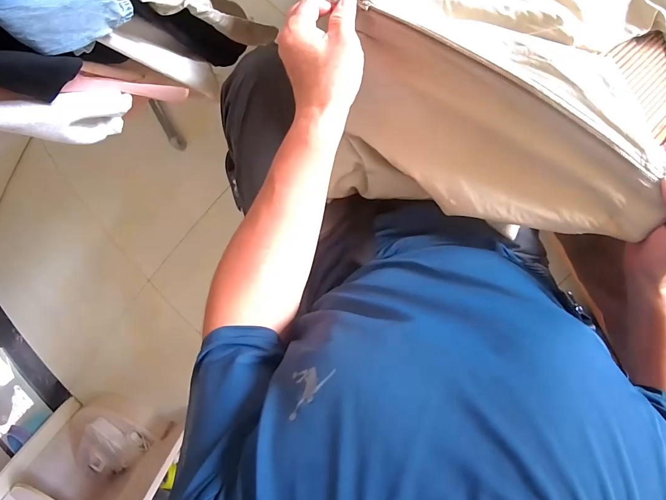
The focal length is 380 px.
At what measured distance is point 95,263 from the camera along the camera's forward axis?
101.7cm

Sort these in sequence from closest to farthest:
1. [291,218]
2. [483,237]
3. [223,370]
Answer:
1. [223,370]
2. [291,218]
3. [483,237]

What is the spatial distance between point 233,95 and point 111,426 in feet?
3.72

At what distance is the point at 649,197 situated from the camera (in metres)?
0.26

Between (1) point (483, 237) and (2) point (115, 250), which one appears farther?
(2) point (115, 250)

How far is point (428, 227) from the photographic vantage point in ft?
1.43

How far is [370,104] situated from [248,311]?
259 millimetres

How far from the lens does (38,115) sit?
0.967ft

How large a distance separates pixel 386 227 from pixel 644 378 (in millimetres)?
365

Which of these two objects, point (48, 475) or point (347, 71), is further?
point (48, 475)

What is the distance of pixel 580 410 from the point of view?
0.17 m

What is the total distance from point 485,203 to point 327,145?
0.17m

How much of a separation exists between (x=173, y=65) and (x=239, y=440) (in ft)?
1.66

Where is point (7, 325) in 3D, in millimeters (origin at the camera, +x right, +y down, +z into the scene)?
(-1381, 320, 1137)

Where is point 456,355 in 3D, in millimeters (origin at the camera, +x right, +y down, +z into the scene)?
(77, 67, 225)

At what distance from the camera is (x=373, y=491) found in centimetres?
16.0

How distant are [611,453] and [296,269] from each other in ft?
1.01

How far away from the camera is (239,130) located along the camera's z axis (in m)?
0.48

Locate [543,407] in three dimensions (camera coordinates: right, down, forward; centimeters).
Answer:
(11.6, 8.9, 17.5)

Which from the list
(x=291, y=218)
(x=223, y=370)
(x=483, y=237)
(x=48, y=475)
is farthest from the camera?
(x=48, y=475)

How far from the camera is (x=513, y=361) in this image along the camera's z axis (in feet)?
0.69

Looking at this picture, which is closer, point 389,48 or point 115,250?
point 389,48

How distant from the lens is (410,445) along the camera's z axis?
175mm
